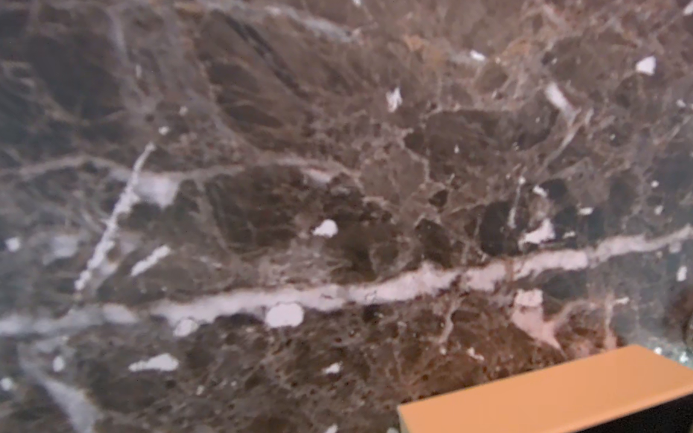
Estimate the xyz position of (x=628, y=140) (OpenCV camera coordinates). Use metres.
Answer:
(0.078, -0.020, 0.103)

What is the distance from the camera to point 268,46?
90 millimetres

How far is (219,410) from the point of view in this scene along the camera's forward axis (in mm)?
95

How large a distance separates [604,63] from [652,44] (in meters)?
0.02

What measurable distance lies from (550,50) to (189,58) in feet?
0.27

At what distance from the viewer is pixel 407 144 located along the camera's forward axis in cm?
9.5

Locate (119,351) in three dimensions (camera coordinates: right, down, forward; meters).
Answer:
(-0.046, 0.027, 0.092)

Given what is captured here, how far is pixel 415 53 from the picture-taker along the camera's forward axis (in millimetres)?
94

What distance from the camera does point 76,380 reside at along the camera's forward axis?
0.09 m

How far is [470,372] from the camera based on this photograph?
104 millimetres

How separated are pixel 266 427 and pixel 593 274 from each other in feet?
0.31

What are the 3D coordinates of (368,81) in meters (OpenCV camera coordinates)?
(0.006, -0.028, 0.093)

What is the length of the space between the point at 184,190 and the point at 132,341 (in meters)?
0.03

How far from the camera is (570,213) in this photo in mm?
103

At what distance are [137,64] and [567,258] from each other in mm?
108

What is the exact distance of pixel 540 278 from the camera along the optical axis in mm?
104

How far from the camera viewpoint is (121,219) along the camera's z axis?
0.09 m

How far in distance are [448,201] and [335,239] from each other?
2.9cm
